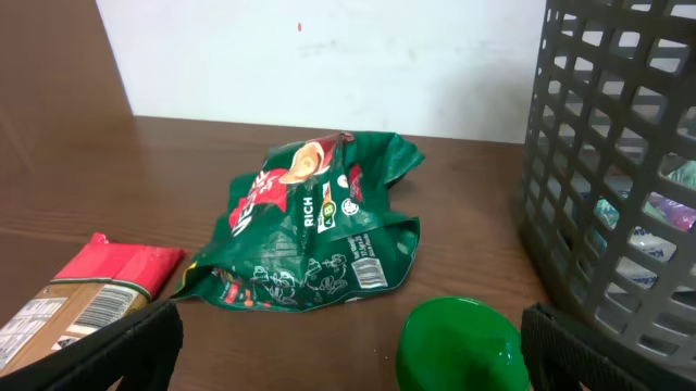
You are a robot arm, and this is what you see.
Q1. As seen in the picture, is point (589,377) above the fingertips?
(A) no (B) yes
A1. (A)

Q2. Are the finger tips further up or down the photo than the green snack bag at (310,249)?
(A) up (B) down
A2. (B)

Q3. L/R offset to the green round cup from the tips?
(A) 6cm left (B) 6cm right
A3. (B)

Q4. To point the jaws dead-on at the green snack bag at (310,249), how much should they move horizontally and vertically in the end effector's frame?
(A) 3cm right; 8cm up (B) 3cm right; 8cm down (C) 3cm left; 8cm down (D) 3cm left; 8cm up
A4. (C)

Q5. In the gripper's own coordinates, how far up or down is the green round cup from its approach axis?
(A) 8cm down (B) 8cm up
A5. (A)

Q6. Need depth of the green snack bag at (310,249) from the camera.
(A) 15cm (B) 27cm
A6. (B)

